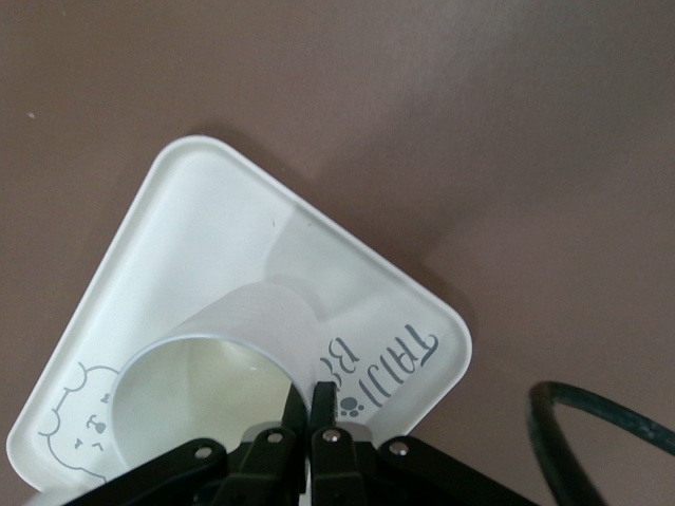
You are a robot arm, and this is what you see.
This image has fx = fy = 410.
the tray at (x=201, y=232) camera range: 0.25 m
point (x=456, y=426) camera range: 0.27 m
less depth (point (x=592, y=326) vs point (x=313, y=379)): point (x=313, y=379)
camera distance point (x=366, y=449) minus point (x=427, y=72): -0.10 m
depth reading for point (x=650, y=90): 0.20 m
